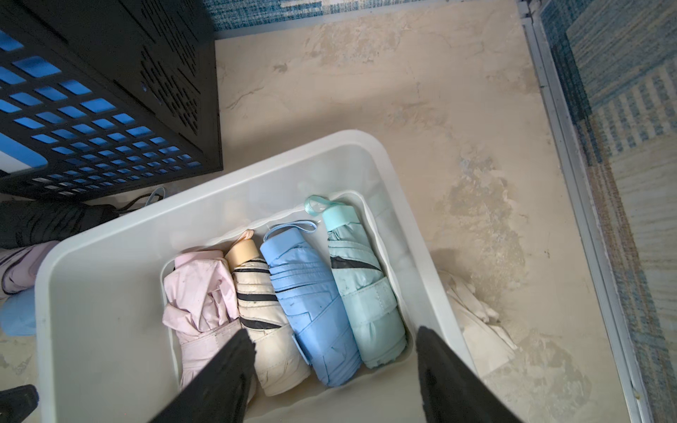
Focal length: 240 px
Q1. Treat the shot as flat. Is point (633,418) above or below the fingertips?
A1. below

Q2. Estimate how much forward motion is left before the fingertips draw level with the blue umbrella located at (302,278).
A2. 139 mm

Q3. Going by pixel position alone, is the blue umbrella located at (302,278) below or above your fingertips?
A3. above

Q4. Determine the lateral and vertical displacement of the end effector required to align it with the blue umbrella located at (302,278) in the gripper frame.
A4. left: 38 mm, then down: 91 mm

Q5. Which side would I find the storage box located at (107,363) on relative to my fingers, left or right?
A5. left

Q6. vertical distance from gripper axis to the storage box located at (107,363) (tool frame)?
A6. down: 124 mm

